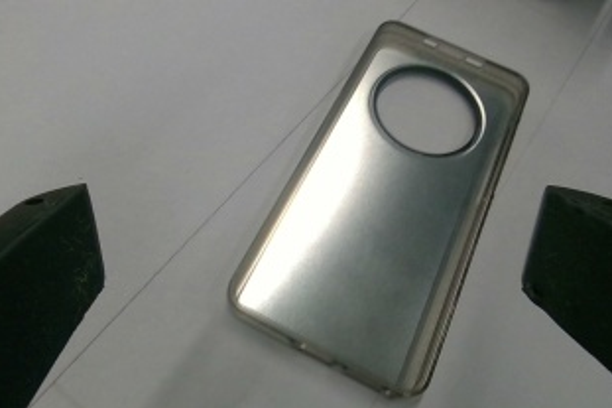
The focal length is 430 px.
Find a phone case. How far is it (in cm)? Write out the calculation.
Location: (380, 213)
Edges: (304, 157), (475, 247)
Size in the image = √((475 − 304)² + (247 − 157)²) = 193 px
Real size ≈ 8.3 cm
Depth = focal length × real size ÷ size in the image = 430 × 8.3 ÷ 193 = 18.5 cm
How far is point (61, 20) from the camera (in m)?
0.212
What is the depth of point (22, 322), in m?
0.066
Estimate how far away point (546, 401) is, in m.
0.159
